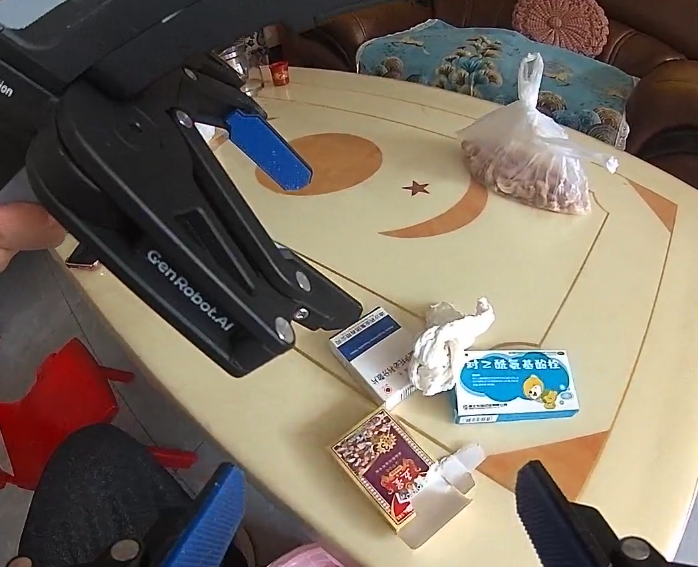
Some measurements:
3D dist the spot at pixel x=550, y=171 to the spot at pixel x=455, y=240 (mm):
166
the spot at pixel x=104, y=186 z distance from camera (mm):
71
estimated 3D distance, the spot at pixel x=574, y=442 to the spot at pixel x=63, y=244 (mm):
813
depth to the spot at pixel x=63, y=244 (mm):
612
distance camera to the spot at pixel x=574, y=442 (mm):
296
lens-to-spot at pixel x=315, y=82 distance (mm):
939
